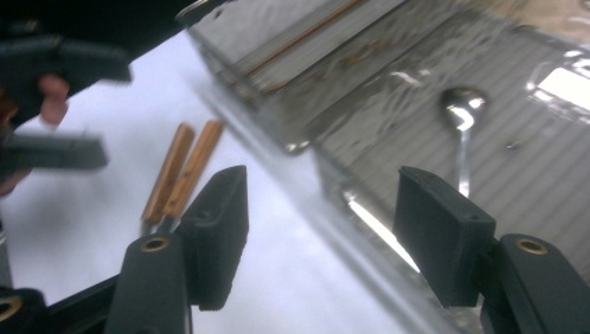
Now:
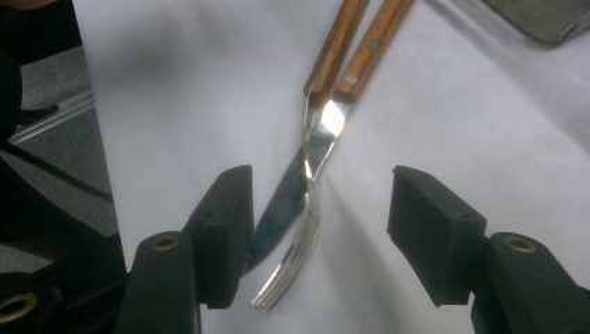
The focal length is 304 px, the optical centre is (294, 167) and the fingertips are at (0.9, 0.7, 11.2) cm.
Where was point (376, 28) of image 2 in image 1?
[190, 162]
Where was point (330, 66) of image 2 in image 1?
[157, 197]
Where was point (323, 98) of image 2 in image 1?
[156, 219]
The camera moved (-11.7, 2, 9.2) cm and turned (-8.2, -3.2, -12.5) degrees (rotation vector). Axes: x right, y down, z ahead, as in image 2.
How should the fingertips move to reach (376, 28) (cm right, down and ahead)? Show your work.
Same point in image 1: (190, 162)
Lens distortion: small
Without the rotation = (190, 162) rotated by (8.2, 3.2, 12.5) degrees = (215, 98)
Parallax in x = 215 - 376 = -161 px
Pixels from centre = 215 - 294 = -79 px
Depth = (focal length * move right - pixels from centre * move ahead) / parallax = (304 * (-11.7) - (-79) * 9.2) / (-161) = (-3556.8 - (-726.8)) / (-161) = -2830 / (-161) = 17.6 cm
Right of the camera = (x - centre x) * depth / focal length = (376 - 294) * 17.6 / 304 = 4.7 cm
Down from the camera = (y - centre y) * depth / focal length = (28 - 167) * 17.6 / 304 = -8.0 cm
Offset = (right, down, depth) - fingertips = (4.7, -8.0, 17.6) - (0.9, 0.7, 11.2) = (3.8, -8.7, 6.4) cm
Would closing now pinch that exact spot? no
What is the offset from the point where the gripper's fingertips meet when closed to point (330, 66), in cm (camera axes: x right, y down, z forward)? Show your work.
Same point in image 1: (157, 197)
Lens distortion: small
Without the rotation = (157, 197) rotated by (8.2, 3.2, 12.5) degrees = (178, 126)
Parallax in x = 178 - 330 = -152 px
Pixels from centre = 178 - 294 = -116 px
Depth = (focal length * move right - pixels from centre * move ahead) / parallax = (304 * (-11.7) - (-116) * 9.2) / (-152) = (-3556.8 - (-1067.2)) / (-152) = -2489.6 / (-152) = 16.4 cm
Right of the camera = (x - centre x) * depth / focal length = (330 - 294) * 16.4 / 304 = 1.9 cm
Down from the camera = (y - centre y) * depth / focal length = (66 - 167) * 16.4 / 304 = -5.4 cm
Offset = (right, down, depth) - fingertips = (1.9, -5.4, 16.4) - (0.9, 0.7, 11.2) = (1.0, -6.1, 5.2) cm
Would closing now pinch that exact spot? no
